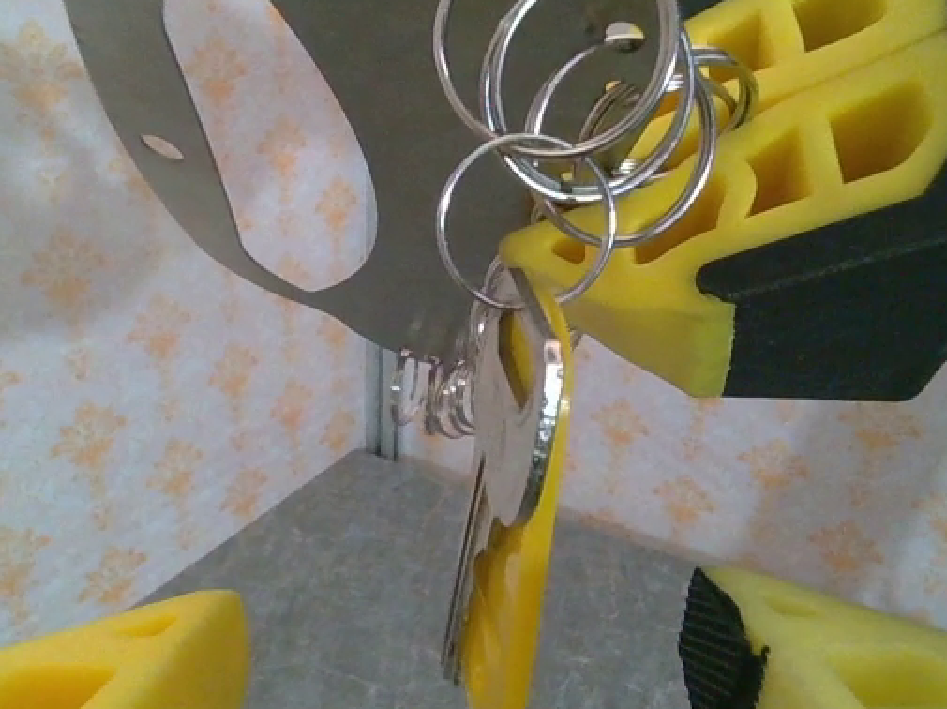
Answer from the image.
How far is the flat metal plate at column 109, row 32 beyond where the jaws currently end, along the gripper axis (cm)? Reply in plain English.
Moving straight along its axis, the tool tip reaches the level of the flat metal plate at column 109, row 32 after 4.2 centimetres.
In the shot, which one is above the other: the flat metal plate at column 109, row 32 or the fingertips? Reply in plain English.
In the shot, the flat metal plate at column 109, row 32 is above the fingertips.
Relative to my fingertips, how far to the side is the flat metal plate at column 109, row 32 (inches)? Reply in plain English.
The lateral shift required before the jaws line up with the flat metal plate at column 109, row 32 is 2.0 inches to the left.
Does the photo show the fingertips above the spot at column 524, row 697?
Yes.
